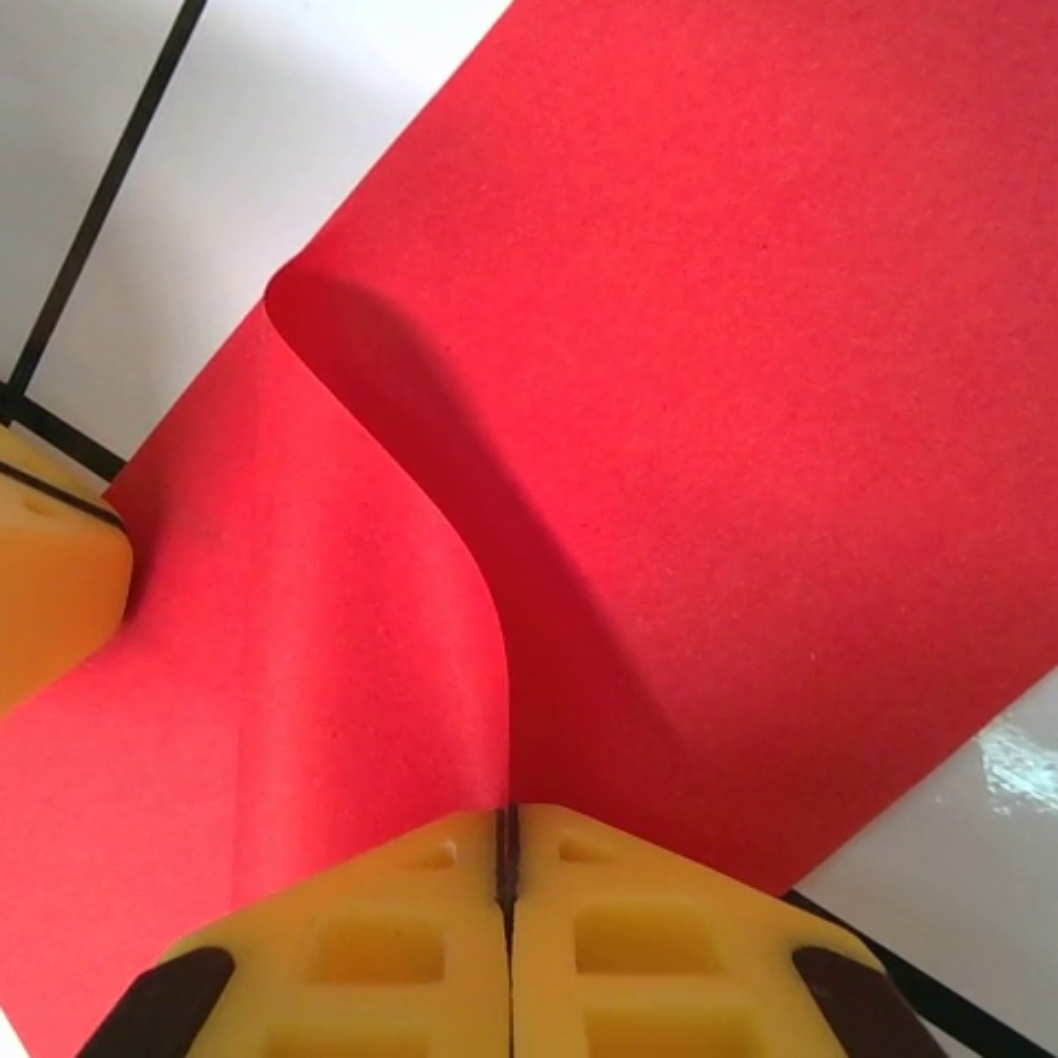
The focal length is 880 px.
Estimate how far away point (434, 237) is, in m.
0.109
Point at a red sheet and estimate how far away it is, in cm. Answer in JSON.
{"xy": [716, 417], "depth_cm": 9.6}
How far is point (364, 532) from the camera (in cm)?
10.6
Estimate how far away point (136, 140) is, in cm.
12.7
